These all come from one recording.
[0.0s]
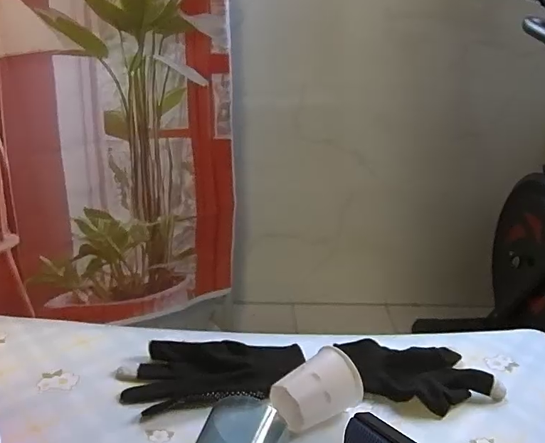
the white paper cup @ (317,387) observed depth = 45.3 cm
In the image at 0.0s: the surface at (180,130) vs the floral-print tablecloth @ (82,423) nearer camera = The floral-print tablecloth @ (82,423)
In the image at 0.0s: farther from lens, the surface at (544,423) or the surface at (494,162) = The surface at (494,162)
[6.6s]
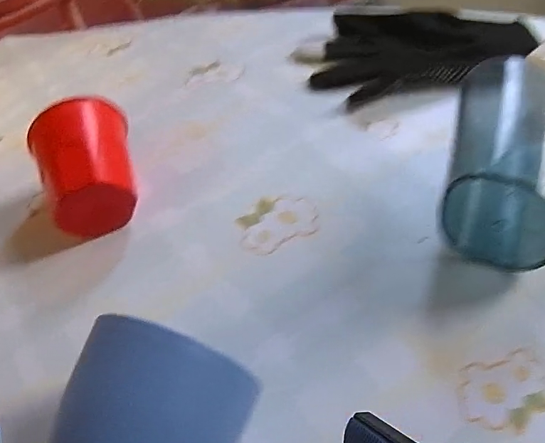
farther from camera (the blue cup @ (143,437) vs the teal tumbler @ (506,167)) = The teal tumbler
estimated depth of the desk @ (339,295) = 26.0 cm
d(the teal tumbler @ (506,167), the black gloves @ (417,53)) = 18.2 cm
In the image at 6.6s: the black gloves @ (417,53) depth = 37.4 cm
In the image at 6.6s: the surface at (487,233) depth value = 24.3 cm
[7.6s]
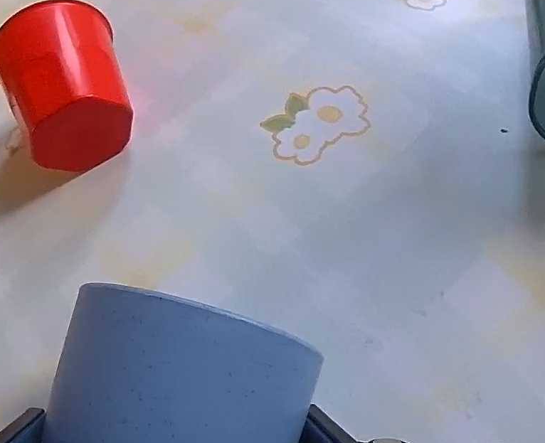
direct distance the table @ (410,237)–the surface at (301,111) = 7.6 cm
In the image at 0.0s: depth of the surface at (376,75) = 140.0 cm
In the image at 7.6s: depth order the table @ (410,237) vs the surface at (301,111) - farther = The surface at (301,111)
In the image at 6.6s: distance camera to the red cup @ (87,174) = 27.4 cm
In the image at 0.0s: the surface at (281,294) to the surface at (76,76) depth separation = 65.5 cm
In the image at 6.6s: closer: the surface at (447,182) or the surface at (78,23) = The surface at (447,182)
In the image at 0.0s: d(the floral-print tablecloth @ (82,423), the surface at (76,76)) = 71.1 cm
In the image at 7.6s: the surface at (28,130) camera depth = 21.0 cm
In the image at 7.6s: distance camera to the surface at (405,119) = 21.6 cm
